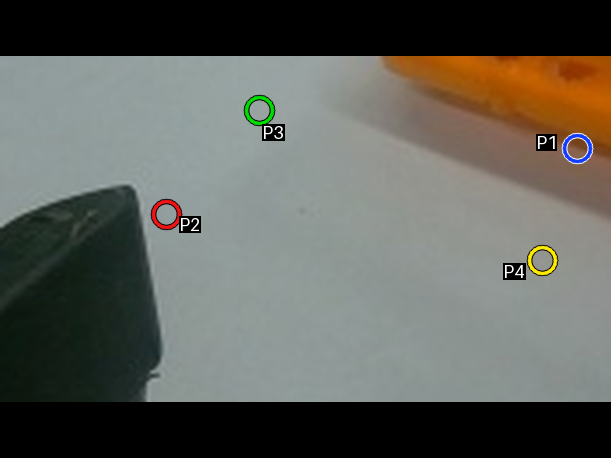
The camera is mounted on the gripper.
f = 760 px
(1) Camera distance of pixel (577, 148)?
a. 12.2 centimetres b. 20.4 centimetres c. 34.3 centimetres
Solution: b. 20.4 centimetres
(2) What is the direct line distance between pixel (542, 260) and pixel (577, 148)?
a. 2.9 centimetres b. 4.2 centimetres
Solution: b. 4.2 centimetres
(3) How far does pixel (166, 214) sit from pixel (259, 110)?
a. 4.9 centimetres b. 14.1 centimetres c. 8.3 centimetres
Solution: a. 4.9 centimetres
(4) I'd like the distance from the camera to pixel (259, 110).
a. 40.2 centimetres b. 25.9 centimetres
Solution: b. 25.9 centimetres
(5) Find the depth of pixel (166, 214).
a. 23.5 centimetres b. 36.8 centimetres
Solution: a. 23.5 centimetres
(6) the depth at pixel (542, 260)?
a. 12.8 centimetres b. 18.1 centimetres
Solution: b. 18.1 centimetres
